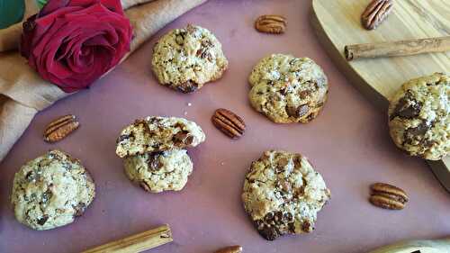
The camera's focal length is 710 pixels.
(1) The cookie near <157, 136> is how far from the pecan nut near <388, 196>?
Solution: Roughly 192 mm.
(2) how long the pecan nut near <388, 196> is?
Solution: Roughly 29 mm.
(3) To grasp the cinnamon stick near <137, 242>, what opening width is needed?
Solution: Roughly 13 mm.
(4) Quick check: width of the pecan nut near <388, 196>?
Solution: Roughly 19 mm.
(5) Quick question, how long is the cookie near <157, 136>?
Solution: Roughly 64 mm.
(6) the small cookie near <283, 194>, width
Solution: Roughly 64 mm.
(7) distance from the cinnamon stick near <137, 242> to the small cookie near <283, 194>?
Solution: Roughly 119 mm.
